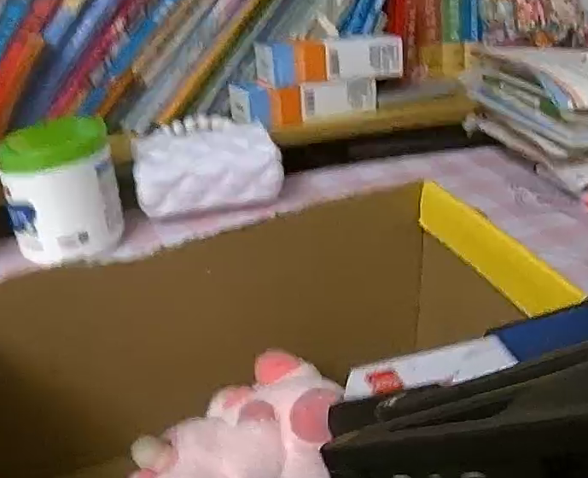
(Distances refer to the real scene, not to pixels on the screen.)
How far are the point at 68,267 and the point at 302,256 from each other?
10.5 cm

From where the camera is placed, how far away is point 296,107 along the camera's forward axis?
0.64 metres

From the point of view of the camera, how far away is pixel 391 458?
3.62 inches

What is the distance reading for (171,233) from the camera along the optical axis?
1.737 feet

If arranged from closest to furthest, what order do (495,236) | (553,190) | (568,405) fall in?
(568,405) < (495,236) < (553,190)

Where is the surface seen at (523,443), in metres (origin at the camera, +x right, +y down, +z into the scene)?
(0.029, 0.024, 0.074)

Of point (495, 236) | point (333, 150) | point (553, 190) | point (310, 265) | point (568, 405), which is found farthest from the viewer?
point (333, 150)

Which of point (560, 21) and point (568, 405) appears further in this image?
point (560, 21)

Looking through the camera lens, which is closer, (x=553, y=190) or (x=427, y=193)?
(x=427, y=193)

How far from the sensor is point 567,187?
0.58 meters

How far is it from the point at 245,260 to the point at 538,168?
17.52 inches

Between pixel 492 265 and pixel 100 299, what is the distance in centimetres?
16.7

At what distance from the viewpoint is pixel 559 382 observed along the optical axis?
8.2cm

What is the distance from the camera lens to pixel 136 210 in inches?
22.33

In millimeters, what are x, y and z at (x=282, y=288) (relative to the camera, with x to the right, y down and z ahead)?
(-5, 23, 294)

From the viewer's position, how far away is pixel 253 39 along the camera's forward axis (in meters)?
0.65

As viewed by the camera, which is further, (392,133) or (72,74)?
(392,133)

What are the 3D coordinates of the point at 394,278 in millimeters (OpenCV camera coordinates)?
(50, 19, 316)

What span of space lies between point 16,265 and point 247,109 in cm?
27.3

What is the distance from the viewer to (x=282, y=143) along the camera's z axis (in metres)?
0.64

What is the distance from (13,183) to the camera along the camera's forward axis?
457 millimetres

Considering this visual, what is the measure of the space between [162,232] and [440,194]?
29.7 centimetres

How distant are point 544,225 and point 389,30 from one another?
12.11 inches
